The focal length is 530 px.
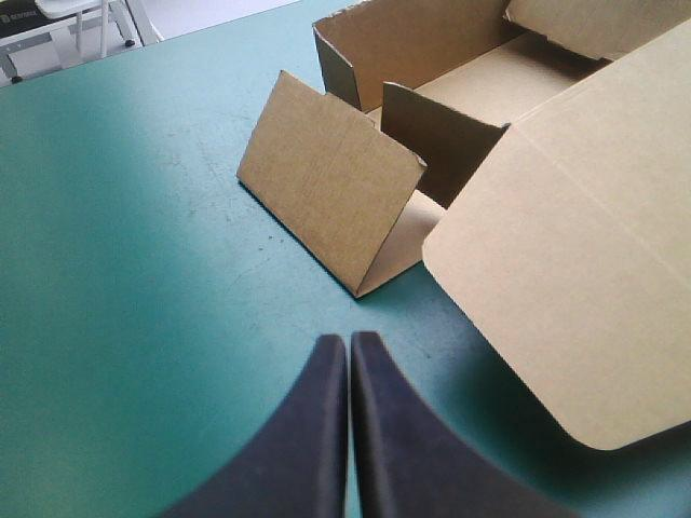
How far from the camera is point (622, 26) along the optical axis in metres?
0.469

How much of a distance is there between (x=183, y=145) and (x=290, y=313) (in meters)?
0.245

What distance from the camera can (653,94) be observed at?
210 millimetres

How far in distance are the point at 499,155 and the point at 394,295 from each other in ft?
0.456

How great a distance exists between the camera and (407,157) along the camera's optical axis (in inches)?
13.08

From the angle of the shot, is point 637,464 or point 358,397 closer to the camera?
point 358,397

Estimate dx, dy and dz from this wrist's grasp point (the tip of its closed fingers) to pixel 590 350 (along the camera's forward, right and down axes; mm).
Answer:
(93, 96, 15)

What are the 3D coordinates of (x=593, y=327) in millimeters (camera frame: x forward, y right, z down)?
(212, 99, 38)

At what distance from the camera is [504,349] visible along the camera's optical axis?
0.236 metres

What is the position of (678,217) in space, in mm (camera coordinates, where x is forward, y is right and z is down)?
(197, 123, -6)

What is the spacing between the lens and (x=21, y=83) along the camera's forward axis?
0.657 metres

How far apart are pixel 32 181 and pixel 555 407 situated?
48.1cm

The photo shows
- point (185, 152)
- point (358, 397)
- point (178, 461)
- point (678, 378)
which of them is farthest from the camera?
point (185, 152)

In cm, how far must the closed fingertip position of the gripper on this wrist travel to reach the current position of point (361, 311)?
22.7

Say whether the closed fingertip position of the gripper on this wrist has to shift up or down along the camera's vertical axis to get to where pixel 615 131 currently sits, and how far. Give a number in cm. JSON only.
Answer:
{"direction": "up", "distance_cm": 7.2}

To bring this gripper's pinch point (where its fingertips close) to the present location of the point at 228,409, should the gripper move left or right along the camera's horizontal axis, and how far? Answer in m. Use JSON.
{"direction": "left", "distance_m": 0.066}

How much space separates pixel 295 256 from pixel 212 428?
0.439 feet

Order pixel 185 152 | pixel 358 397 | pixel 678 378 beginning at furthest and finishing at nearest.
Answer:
pixel 185 152
pixel 678 378
pixel 358 397

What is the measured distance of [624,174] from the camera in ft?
0.687

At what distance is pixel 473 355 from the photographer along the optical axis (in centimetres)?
31.3

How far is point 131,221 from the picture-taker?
17.36 inches

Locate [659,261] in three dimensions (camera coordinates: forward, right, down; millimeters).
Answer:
(199, 117, 11)

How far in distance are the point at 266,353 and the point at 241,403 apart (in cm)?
3.4

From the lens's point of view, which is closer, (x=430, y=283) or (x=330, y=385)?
(x=330, y=385)

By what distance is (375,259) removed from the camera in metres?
0.375

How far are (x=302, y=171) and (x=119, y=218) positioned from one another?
166 mm

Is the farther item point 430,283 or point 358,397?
point 430,283
